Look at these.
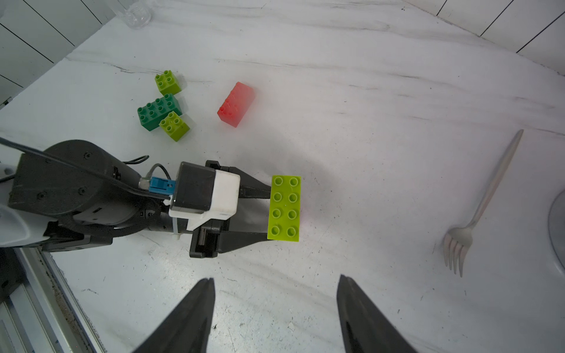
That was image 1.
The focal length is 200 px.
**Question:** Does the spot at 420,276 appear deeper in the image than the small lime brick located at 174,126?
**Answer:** No.

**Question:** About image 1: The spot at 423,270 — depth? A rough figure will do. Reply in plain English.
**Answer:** The camera depth at the spot at 423,270 is 247 millimeters.

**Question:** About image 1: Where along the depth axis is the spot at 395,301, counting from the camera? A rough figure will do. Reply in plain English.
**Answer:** The z-distance from the camera to the spot at 395,301 is 240 millimeters.

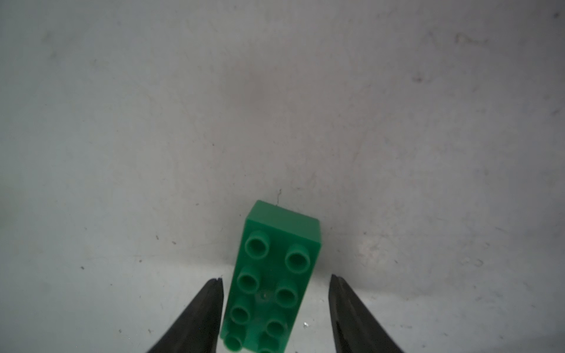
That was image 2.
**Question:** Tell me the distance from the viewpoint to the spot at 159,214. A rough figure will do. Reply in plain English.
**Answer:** The camera depth at the spot at 159,214 is 108 millimeters.

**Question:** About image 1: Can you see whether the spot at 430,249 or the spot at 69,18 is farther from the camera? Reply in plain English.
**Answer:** Comparing how far the spot at 430,249 and the spot at 69,18 are from the camera, the farther is the spot at 69,18.

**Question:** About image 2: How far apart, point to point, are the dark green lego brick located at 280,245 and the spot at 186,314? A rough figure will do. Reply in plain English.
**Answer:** Measured in 3D, the distance from the dark green lego brick located at 280,245 to the spot at 186,314 is 40 millimeters.

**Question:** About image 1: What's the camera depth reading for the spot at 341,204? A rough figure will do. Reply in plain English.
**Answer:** The spot at 341,204 appears at a camera distance of 278 millimeters.

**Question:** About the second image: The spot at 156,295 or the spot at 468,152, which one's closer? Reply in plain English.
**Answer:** Of the spot at 468,152 and the spot at 156,295, the shallower in depth is the spot at 468,152.

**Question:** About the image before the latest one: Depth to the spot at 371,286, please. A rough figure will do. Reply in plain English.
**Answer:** Seen from the camera, the spot at 371,286 lies at a depth of 247 millimeters.

